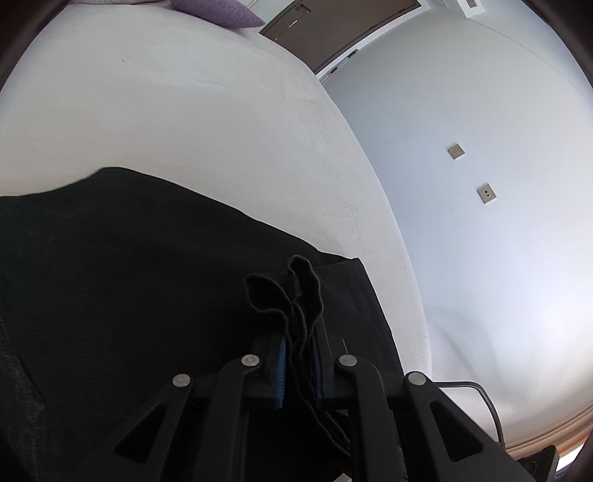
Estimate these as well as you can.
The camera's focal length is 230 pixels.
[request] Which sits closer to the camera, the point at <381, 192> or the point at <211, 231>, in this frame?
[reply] the point at <211, 231>
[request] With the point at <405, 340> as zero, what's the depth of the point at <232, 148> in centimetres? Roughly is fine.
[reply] -6 cm
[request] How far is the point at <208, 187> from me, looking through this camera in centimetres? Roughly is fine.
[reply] 19 cm
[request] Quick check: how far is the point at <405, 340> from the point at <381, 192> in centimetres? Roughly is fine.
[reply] 38 cm
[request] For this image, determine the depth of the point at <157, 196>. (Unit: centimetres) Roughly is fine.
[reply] 13 cm
